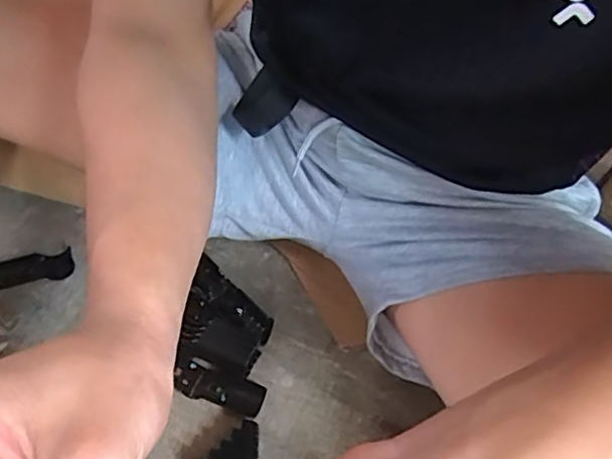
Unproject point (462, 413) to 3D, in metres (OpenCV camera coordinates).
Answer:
(0.070, 0.082, 0.263)

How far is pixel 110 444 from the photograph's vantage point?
203 millimetres

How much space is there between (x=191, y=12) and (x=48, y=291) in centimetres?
36.7

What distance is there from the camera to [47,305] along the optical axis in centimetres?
59.9

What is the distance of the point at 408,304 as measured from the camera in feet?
1.56

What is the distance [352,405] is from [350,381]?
0.02 m

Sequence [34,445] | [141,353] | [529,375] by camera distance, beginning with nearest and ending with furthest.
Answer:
1. [34,445]
2. [141,353]
3. [529,375]

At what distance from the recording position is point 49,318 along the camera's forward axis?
58.9cm

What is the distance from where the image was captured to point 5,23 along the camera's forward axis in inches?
18.02

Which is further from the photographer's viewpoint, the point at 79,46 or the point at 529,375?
the point at 79,46

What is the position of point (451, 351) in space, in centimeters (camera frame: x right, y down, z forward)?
(10.4, 8.8, 42.3)

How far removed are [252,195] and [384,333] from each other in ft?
0.57

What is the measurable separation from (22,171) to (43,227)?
0.07 metres

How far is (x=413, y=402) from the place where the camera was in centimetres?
55.4

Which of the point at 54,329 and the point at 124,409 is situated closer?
the point at 124,409

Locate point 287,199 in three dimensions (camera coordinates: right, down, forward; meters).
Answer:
(-0.017, -0.027, 0.531)

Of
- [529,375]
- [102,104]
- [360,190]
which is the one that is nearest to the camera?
[529,375]

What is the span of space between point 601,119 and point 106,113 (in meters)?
0.26

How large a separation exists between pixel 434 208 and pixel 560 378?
22.2 centimetres

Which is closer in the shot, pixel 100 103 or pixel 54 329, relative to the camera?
pixel 100 103

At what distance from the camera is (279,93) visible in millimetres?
476

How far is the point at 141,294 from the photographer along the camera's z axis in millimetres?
260

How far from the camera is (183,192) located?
0.32 metres
